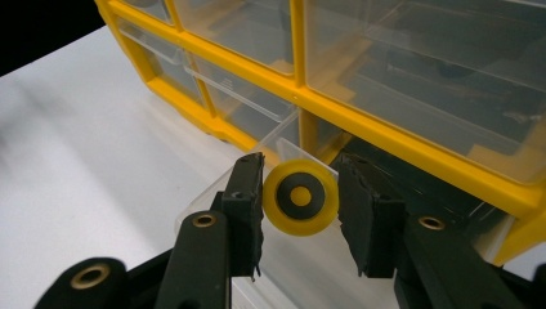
Please tell me the depth of the point at 30,290 as seen from the camera.
(a) 9.2 inches (b) 3.0 inches (c) 16.0 inches (d) 5.3 inches
=> (a)
i need the depth for the point at 41,201
(a) 32.4 inches (b) 19.2 inches (c) 11.4 inches (d) 6.7 inches
=> (c)
Next, the distance between the point at 120,240 and the point at 281,129.
(a) 7.4 inches (b) 13.6 inches (c) 25.3 inches (d) 4.0 inches
=> (a)
Distance of the point at 281,129 from the lens?
(a) 61.8 inches (b) 6.7 inches (c) 29.5 inches (d) 14.0 inches
=> (b)
In this image, which is closer: the point at 120,240 or the point at 276,138?
(a) the point at 276,138 (b) the point at 120,240
=> (a)
How far away from the viewer does the point at 52,231 sit?
(a) 2.2 inches (b) 4.8 inches (c) 10.4 inches (d) 22.8 inches
=> (c)
What distance separates the point at 421,292 from the camera?
(a) 2.4 inches (b) 1.7 inches
=> (a)
